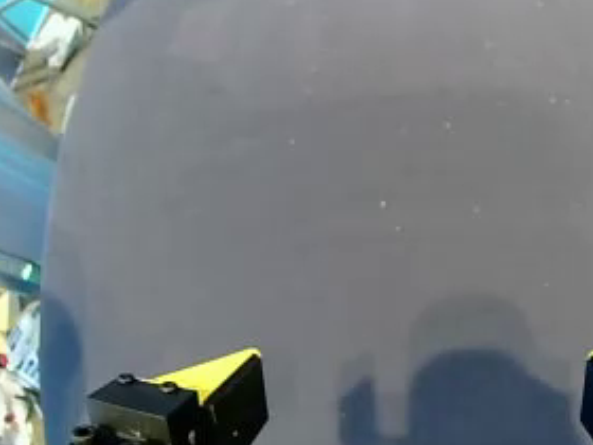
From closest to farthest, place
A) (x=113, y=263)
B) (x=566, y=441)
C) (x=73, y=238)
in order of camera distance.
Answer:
1. (x=566, y=441)
2. (x=113, y=263)
3. (x=73, y=238)

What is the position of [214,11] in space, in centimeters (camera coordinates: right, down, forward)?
(-8.2, -18.2, 36.4)

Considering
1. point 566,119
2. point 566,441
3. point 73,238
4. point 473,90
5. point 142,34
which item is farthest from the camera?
point 142,34

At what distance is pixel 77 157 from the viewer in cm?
38.0

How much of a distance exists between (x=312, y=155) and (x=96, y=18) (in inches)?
76.71

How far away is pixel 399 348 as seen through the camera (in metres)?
0.236

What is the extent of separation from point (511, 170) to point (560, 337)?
0.102 meters

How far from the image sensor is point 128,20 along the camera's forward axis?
1.358ft

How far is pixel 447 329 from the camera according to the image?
22.8 cm

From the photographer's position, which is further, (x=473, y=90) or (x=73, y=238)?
(x=73, y=238)

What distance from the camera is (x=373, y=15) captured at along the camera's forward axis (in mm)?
300

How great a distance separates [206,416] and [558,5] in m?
0.323

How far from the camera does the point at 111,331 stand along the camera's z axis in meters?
0.315

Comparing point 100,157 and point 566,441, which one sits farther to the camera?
point 100,157

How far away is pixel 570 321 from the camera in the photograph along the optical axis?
203 millimetres

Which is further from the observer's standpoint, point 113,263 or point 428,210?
point 113,263

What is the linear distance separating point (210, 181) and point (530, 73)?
9.00 inches

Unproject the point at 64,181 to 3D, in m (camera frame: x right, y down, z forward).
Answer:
(-0.223, -0.034, 0.380)

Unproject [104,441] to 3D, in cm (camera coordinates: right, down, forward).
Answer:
(-4.1, 4.2, 7.6)

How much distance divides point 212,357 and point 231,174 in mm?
121

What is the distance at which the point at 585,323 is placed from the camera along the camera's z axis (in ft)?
0.653

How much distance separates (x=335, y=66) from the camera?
29.9cm
